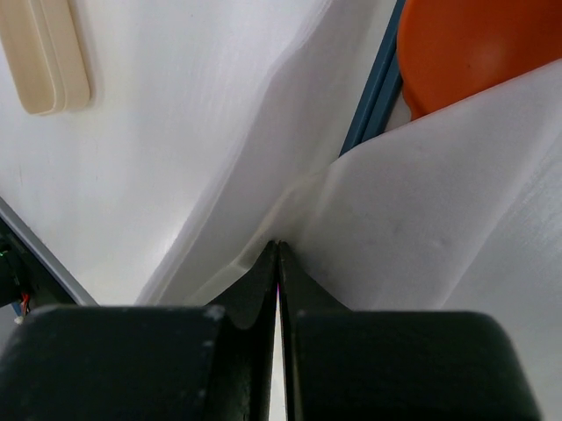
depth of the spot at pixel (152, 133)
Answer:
The camera is 0.184 metres from the spot at pixel (152, 133).
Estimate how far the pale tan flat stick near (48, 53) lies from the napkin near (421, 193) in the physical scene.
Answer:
Approximately 0.198 metres.
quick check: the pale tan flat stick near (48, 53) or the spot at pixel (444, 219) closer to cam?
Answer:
Should be the spot at pixel (444, 219).
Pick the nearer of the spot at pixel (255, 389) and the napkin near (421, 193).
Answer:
The spot at pixel (255, 389), it seems.
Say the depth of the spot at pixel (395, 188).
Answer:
About 0.113 metres.
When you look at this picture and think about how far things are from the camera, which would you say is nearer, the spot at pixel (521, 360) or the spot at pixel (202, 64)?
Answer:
It looks like the spot at pixel (521, 360) is nearer.
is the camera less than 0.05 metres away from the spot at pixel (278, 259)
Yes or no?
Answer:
no
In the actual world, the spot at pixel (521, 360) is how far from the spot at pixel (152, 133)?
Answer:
0.188 metres or so.
